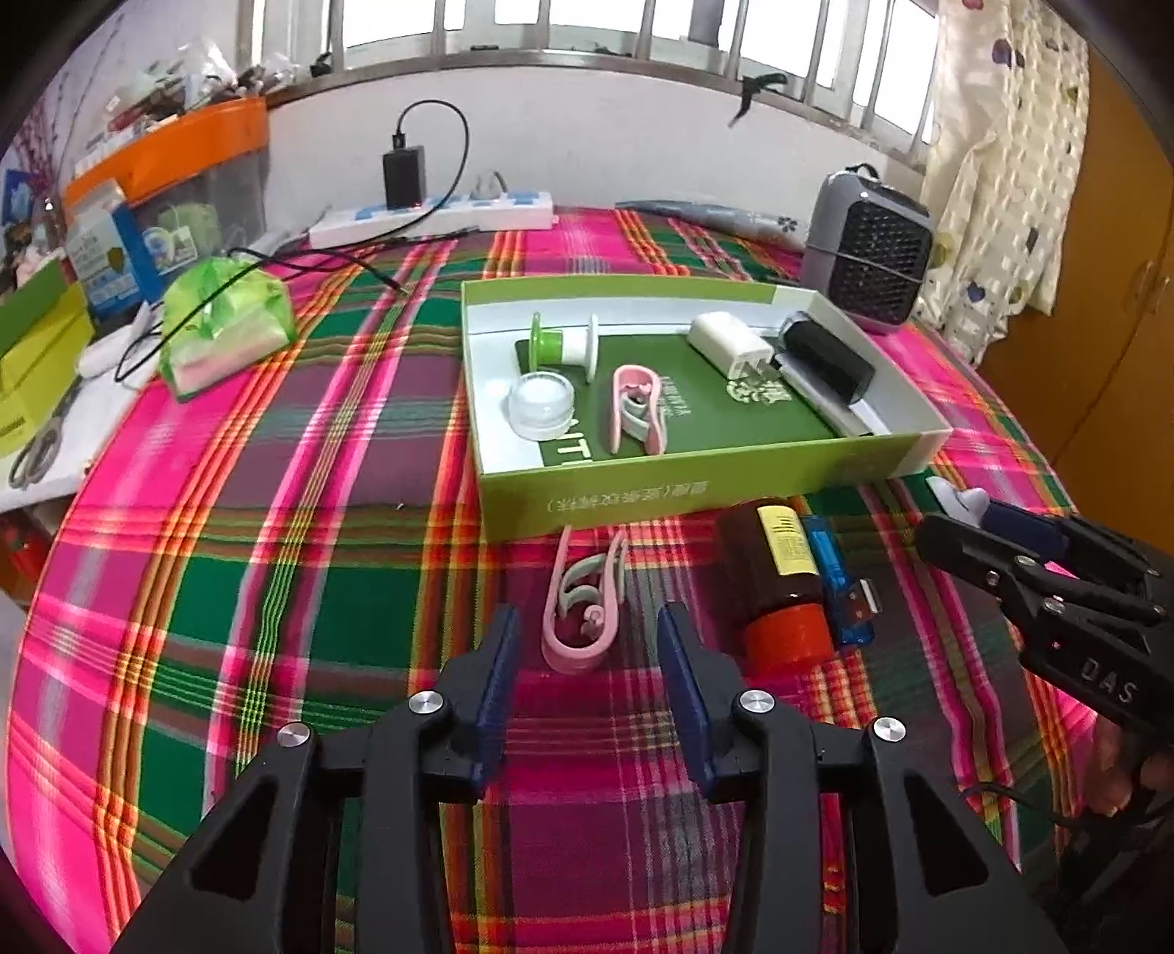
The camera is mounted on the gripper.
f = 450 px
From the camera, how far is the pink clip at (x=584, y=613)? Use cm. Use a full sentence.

In camera coordinates, the pink clip at (x=584, y=613) has a depth of 14.4 cm.

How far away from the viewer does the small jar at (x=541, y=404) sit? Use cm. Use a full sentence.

The distance from the camera to the small jar at (x=541, y=404) is 18.0 cm.

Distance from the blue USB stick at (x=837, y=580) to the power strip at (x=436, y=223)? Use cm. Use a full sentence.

A straight line from the power strip at (x=436, y=223) to the blue USB stick at (x=837, y=580) would be 43.8 cm long.

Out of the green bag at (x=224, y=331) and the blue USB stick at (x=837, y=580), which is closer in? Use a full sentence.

Comparing the green bag at (x=224, y=331) with the blue USB stick at (x=837, y=580), the nearer to the camera is the blue USB stick.

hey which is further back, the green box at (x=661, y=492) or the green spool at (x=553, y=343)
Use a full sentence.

As for the green box at (x=661, y=492) and the green spool at (x=553, y=343), the farther away is the green spool.

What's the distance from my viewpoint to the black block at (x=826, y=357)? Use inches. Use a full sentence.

The black block at (x=826, y=357) appears at a camera distance of 9.2 in.

